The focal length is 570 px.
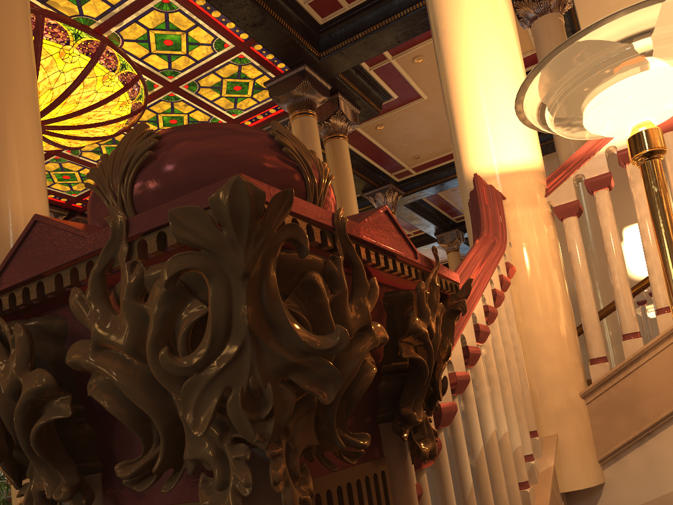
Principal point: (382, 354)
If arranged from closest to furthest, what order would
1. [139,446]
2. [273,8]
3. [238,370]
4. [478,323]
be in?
1. [238,370]
2. [139,446]
3. [478,323]
4. [273,8]

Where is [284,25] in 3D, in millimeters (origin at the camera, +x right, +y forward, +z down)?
(-1177, 6646, -3825)

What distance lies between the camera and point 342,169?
26.8ft

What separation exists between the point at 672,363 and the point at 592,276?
4343mm

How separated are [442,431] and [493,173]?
1.35 metres

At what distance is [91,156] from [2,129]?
6.11 m

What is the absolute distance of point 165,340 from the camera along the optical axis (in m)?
0.45

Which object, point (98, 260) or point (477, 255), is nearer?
point (98, 260)

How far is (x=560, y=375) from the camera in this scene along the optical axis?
212cm

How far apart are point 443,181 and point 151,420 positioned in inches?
478

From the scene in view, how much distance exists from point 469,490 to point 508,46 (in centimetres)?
185

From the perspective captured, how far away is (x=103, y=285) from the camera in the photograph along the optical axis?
46 centimetres

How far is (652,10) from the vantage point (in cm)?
119

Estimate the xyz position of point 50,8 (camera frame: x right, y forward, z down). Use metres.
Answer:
(-3.61, 6.13, -3.71)

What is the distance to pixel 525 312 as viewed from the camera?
84.7 inches

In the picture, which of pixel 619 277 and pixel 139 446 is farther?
pixel 619 277

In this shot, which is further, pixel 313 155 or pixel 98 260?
pixel 313 155

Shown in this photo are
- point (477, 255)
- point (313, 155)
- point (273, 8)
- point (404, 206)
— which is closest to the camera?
point (313, 155)

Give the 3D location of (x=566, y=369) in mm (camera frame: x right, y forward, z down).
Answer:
(689, 2129, 55)

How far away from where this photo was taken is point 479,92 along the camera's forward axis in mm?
2257

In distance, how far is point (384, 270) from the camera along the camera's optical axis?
61cm

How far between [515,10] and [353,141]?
417 centimetres

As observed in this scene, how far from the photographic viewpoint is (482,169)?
88.3 inches
